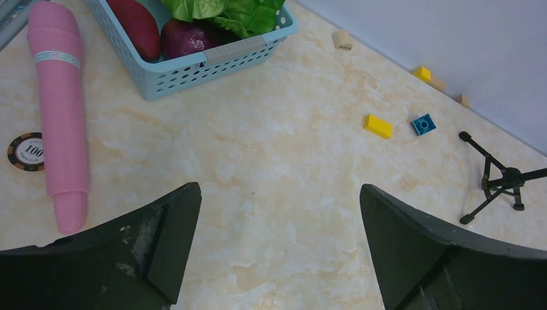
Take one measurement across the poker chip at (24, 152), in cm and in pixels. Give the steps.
Physical span ≈ 3.7 cm
Endpoints: (24, 134), (26, 171)
Apparent span = √((26 - 24)² + (171 - 134)²) = 37 px
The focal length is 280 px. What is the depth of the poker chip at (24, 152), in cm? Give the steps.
Distance = focal length × physical span / apparent span = 280 × 3.7 / 37 = 28.0 cm
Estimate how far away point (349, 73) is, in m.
0.499
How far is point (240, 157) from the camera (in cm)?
35.8
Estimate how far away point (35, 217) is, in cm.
25.4
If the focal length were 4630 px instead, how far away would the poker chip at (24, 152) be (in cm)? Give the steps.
Distance = focal length × physical span / apparent span = 4630 × 3.7 / 37 = 463.0 cm
